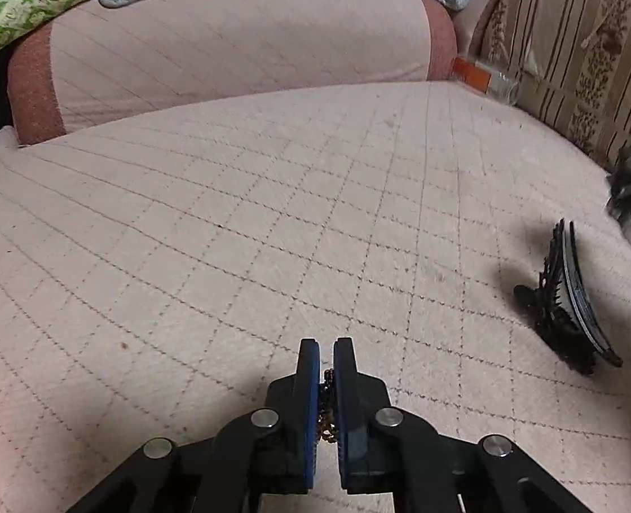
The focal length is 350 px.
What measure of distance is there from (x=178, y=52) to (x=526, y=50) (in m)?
0.603

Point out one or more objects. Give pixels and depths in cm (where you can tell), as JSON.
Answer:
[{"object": "striped cushion", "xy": [629, 69]}, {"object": "pink bolster", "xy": [229, 46], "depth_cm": 42.0}, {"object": "gold pearl chain", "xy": [328, 407]}]

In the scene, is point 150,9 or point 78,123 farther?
point 78,123

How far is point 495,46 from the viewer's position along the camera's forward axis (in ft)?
1.763

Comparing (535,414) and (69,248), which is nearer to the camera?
(535,414)

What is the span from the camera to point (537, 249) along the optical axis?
25.5 centimetres

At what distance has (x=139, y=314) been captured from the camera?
18.6cm

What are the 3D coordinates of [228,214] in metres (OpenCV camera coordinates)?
(-0.065, -0.031, 0.255)

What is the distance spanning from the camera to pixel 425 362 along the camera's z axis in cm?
18.1

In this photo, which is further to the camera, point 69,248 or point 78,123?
point 78,123

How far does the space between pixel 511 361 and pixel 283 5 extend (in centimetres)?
53.1

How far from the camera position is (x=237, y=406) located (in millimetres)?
156

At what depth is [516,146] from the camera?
401mm

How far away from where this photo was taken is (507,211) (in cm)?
28.9

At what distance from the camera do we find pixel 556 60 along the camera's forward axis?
436 mm

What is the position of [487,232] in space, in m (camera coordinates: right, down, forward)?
(0.144, -0.020, 0.265)

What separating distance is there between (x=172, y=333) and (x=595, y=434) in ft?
0.868

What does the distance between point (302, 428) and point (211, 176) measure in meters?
0.255
